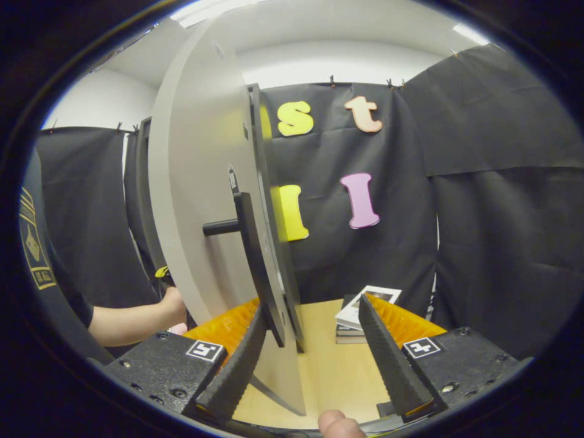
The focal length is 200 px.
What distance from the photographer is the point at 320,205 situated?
88.5 cm

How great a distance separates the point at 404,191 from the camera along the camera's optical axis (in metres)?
0.836

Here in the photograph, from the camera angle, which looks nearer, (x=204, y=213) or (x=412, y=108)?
(x=204, y=213)

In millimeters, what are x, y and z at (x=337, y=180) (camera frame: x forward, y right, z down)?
(882, 211, -204)

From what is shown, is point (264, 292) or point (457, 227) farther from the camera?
point (457, 227)

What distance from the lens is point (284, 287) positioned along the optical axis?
0.446 metres

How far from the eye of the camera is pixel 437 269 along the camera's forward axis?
2.770 feet

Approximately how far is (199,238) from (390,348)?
5.54 inches

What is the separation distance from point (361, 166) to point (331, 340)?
2.794ft

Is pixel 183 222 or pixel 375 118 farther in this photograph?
pixel 375 118

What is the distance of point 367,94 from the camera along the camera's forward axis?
827mm

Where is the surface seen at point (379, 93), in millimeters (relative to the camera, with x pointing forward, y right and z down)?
(818, 483, -833)

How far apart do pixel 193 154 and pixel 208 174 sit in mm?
31

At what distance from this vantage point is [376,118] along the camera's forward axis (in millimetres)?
840

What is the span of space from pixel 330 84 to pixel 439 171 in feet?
2.676

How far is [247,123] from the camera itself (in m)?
0.366

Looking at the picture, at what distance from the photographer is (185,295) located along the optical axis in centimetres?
10.7

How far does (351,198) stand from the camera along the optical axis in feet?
2.831

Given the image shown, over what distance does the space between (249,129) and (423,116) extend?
3.077ft

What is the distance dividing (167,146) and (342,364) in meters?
0.666

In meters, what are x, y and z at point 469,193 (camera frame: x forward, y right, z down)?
(0.623, 0.823, -0.148)
